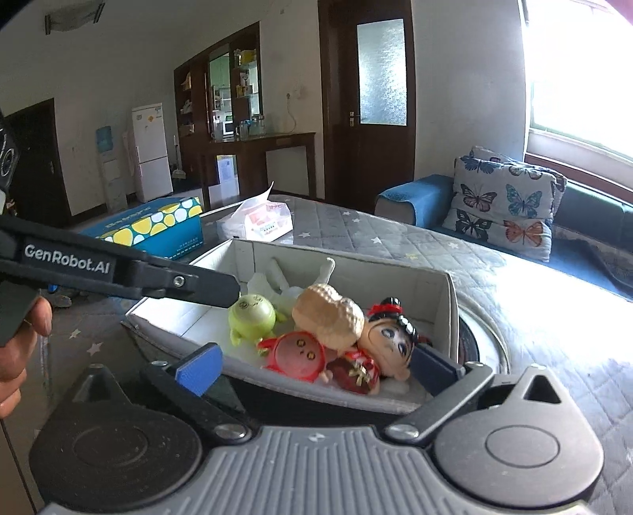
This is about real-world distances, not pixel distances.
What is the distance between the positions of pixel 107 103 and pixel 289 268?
471.3cm

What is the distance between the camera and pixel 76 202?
318.4 centimetres

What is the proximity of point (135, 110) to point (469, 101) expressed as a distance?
4.05m

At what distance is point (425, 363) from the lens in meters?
0.11

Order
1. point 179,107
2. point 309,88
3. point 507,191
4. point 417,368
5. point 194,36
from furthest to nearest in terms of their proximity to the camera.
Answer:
point 179,107
point 194,36
point 309,88
point 507,191
point 417,368

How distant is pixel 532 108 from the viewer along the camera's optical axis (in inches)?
64.48

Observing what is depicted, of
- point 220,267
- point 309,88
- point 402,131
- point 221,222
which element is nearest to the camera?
point 220,267

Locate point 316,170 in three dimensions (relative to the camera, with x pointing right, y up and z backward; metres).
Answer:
(-0.006, 0.961, -2.614)

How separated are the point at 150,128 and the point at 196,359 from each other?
450.2 centimetres

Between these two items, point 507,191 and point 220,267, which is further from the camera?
point 507,191

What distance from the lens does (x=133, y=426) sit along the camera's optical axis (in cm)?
5.0

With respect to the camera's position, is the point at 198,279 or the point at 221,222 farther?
the point at 221,222

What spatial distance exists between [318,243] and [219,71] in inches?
163.50

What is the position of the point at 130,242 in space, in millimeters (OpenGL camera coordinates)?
(-298, 51, -402)

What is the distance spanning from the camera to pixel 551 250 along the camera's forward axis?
46.72 inches

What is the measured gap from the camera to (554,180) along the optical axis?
3.545 ft

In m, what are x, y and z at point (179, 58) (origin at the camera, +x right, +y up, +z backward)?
(-2.140, 3.356, -3.300)

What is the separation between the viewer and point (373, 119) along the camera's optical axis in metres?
2.33

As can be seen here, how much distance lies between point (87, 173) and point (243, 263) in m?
4.53

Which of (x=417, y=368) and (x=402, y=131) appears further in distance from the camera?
(x=402, y=131)

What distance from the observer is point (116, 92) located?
297.3cm

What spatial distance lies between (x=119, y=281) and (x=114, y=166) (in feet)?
15.34

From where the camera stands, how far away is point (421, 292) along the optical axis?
0.32 m
